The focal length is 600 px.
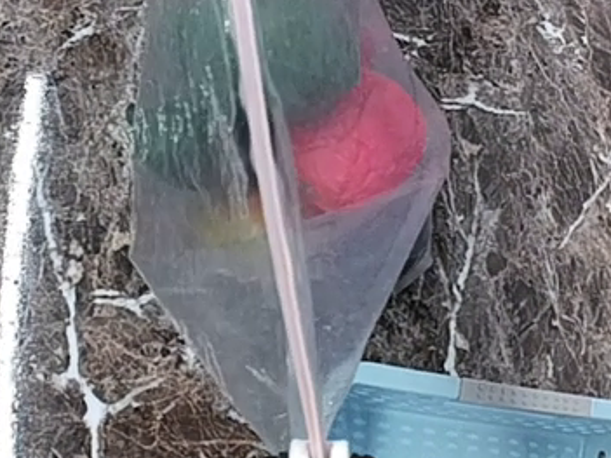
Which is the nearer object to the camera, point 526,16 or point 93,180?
point 93,180

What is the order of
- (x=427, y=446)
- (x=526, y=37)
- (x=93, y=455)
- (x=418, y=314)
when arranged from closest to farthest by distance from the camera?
1. (x=93, y=455)
2. (x=427, y=446)
3. (x=418, y=314)
4. (x=526, y=37)

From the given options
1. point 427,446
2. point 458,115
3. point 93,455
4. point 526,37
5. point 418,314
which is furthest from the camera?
point 526,37

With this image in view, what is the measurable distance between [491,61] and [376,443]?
0.294 meters

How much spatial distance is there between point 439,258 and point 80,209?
0.756ft

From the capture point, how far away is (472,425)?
35.0 cm

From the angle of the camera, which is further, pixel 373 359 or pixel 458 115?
pixel 458 115

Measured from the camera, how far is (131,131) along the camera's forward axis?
0.373m

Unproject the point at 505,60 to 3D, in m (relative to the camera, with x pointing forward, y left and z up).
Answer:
(0.441, -0.159, 0.132)

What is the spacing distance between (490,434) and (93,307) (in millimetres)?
255

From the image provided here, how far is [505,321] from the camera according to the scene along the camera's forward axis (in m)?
0.379

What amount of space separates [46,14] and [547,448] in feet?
1.503

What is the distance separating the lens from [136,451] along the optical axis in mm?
318

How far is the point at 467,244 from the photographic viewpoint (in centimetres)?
38.9

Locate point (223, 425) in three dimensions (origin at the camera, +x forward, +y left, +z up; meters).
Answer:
(0.332, 0.047, -0.114)

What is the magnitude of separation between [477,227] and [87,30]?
0.305m

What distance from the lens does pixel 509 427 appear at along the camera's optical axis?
1.156 ft

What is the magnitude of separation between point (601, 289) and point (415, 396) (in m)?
0.201

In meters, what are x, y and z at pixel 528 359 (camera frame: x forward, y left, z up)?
(0.373, -0.147, -0.089)

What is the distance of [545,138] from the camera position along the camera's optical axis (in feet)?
1.395

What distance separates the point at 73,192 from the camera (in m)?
0.354

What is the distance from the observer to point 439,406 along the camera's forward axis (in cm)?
30.6
